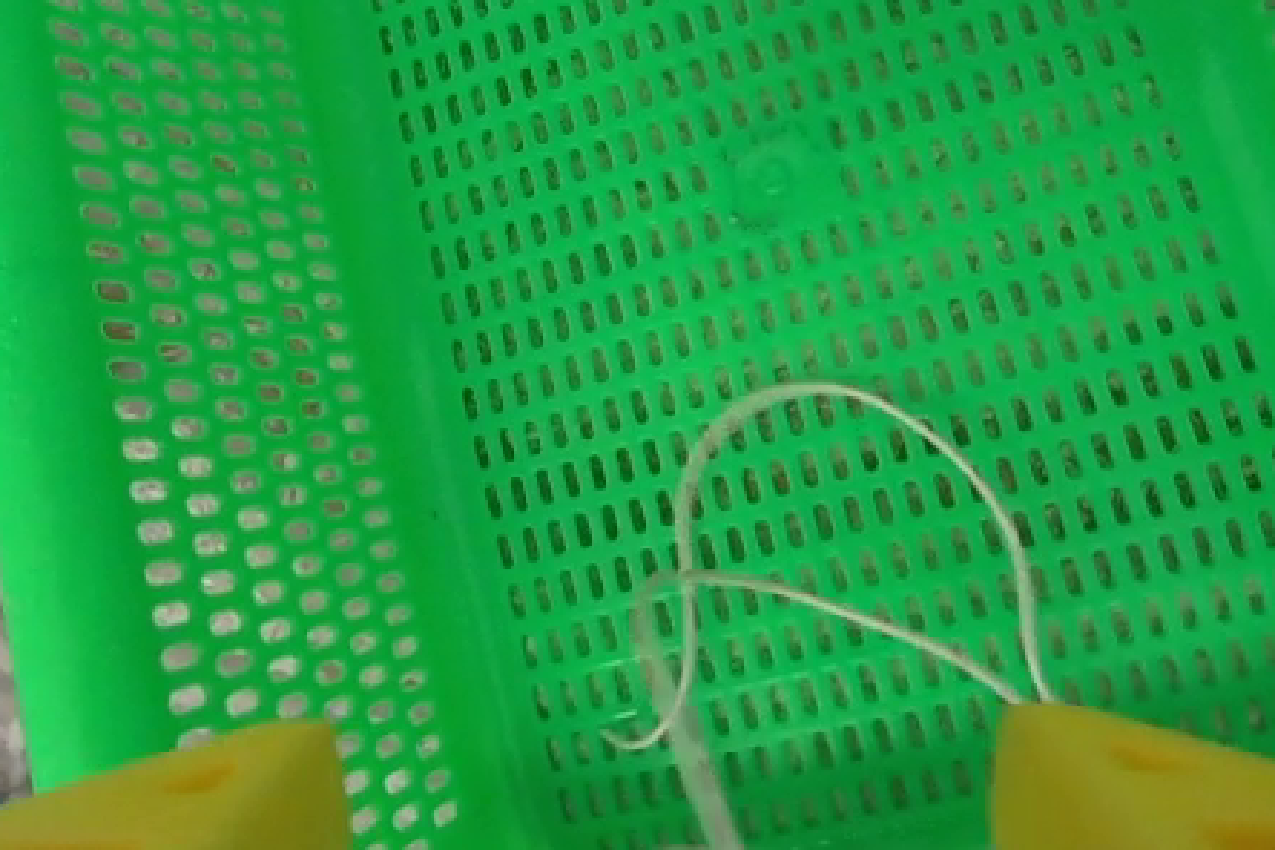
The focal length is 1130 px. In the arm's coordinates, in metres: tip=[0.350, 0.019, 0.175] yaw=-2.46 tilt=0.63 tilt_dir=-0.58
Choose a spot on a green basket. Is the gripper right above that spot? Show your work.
Green basket: at (469, 67)
Where the gripper would land: (822, 610)
Gap right in the image ~ -0.080 m
Gap up in the image ~ 0.130 m
Image right, in the arm's axes = (cos(yaw), sin(yaw)) = (cos(-2.46), sin(-2.46)) = (-0.777, -0.630)
Image up, in the arm's axes = (-sin(yaw), cos(yaw)) = (0.630, -0.777)
Move = gap right * image right + gap up * image up = -0.080 * (-0.777, -0.630) + 0.130 * (0.630, -0.777) = (0.144, -0.051) m
New position = tip + move = (0.350, 0.019) + (0.144, -0.051) = (0.494, -0.032) m
Distance to move = sqrt(0.144**2 + (-0.051)**2) = 0.153 m
Lined up (within 0.02 m)? 0.153 >= 0.02, so no
